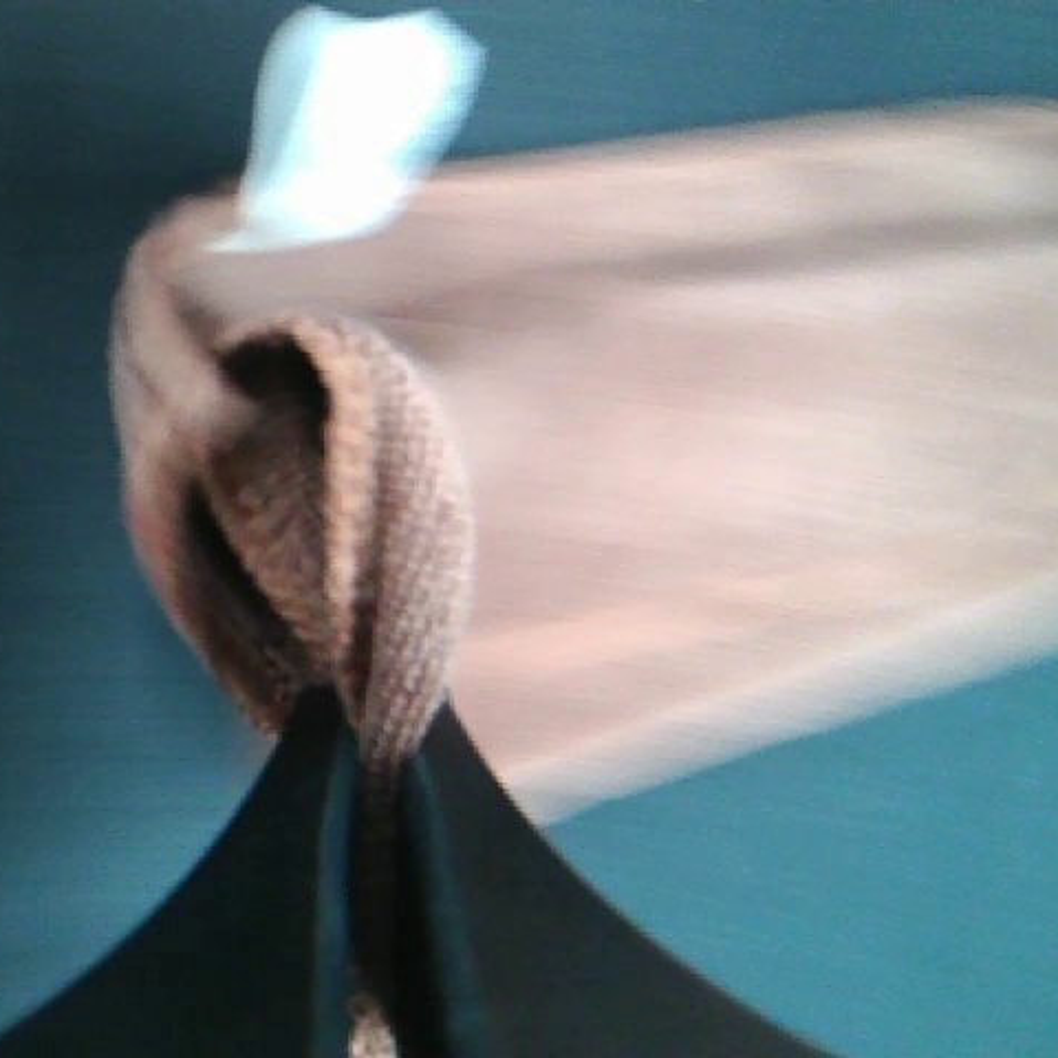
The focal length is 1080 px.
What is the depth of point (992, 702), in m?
0.33
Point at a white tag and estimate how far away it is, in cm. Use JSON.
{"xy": [336, 78], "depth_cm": 21.8}
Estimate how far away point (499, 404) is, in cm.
22.5
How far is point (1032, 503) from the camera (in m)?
0.29
